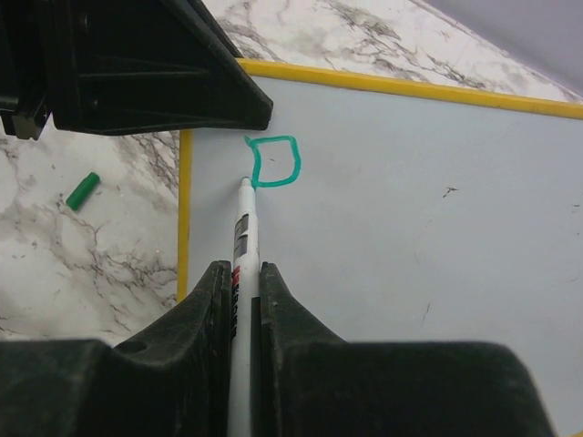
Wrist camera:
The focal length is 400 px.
Query: What's the distance from my viewpoint to the surface at 188,254? In cm, please.
Result: Maybe 22.2 cm.
Query: Next: the slim white plastic marker at 245,214 or the surface at 158,203, which is closer to the camera?
Result: The slim white plastic marker at 245,214 is in front.
Query: Judging by depth only, is the surface at 360,152 nearer to the viewer than the surface at 175,261? Write 1 for yes and 0 for no.
Result: 1
Query: does the camera sit more than 30 cm from the surface at 394,116
Write 1 for yes and 0 for no.
Result: 0
Query: how far past the surface at 137,57 is the surface at 59,147, depth-wise
In cm, please.
Result: That's about 24.8 cm.
